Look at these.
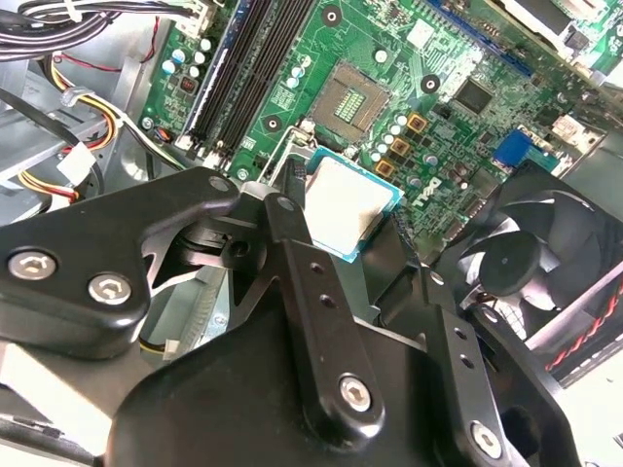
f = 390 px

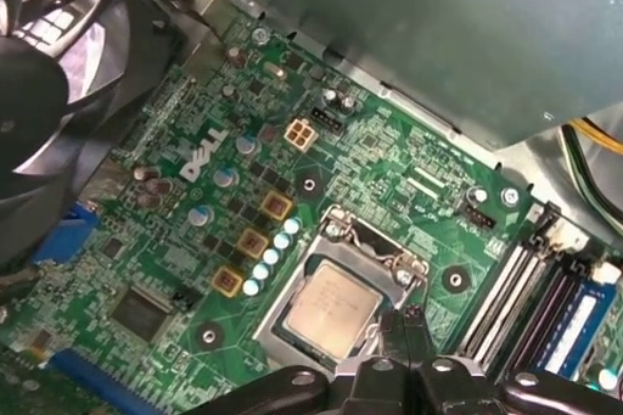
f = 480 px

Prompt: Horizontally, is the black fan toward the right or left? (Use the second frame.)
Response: left

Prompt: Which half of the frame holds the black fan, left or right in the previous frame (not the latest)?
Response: right

